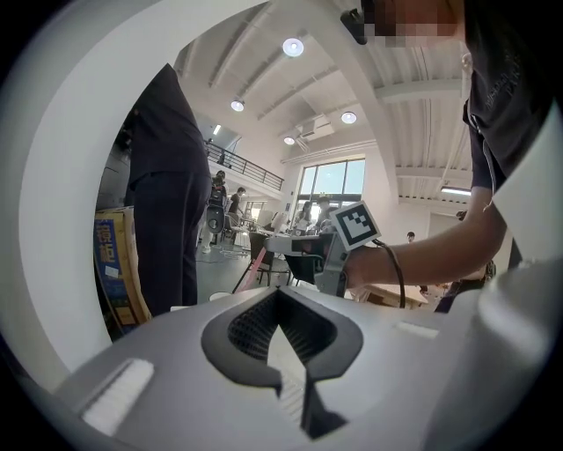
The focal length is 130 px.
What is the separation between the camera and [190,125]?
38.3cm

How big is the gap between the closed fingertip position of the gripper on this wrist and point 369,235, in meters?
0.146

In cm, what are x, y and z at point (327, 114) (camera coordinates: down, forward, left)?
(-420.7, 409.0, -184.6)

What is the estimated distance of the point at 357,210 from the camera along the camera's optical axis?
18.9cm

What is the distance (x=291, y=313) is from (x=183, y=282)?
723 millimetres

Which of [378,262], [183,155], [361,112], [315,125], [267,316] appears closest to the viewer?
[267,316]

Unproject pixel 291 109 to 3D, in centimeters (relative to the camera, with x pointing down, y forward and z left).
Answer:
(-469.4, 443.0, -49.1)

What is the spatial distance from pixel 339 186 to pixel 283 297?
5.948 meters

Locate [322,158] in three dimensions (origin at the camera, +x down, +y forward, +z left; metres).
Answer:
(-2.994, 5.565, -1.956)

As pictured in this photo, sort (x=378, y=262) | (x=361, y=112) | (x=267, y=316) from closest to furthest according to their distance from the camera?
(x=267, y=316), (x=378, y=262), (x=361, y=112)

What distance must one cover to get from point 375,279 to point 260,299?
0.196 meters

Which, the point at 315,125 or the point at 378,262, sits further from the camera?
the point at 315,125

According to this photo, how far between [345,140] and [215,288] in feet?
20.060

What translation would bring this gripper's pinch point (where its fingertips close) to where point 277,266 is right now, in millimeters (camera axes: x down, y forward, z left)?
(355, 1143, 28)

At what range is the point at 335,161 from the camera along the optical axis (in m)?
5.353

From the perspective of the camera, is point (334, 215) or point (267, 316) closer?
point (267, 316)

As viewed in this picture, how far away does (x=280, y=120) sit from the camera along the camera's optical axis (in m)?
5.121

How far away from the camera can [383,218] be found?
3672mm

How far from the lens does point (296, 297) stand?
8.3 centimetres

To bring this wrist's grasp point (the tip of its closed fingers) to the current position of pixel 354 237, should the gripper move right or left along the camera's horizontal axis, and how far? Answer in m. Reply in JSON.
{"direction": "right", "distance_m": 0.101}

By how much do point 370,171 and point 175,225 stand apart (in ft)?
18.045

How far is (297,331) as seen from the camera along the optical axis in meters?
0.078

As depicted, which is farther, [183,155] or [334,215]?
[183,155]

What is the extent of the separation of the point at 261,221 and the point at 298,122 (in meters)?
4.794

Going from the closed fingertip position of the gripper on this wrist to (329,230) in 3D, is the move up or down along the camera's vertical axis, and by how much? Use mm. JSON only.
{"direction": "up", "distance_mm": 44}

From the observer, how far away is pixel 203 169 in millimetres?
445

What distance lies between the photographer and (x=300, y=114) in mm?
4565
